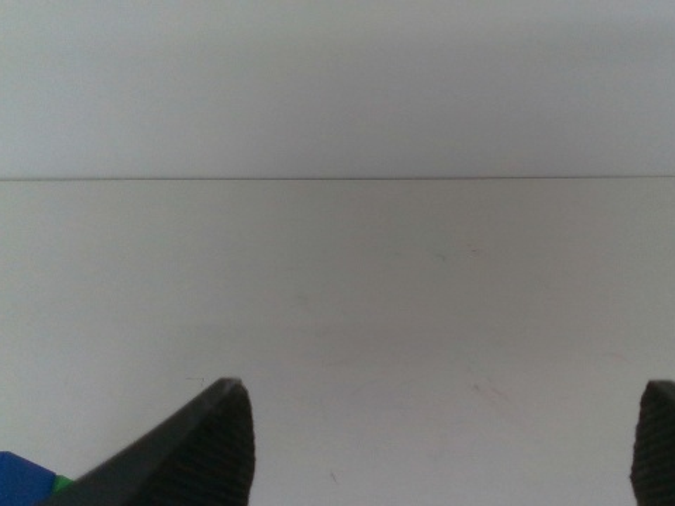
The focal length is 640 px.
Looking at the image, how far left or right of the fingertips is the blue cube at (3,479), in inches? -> 10 in left
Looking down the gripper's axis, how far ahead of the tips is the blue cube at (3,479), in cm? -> 20 cm
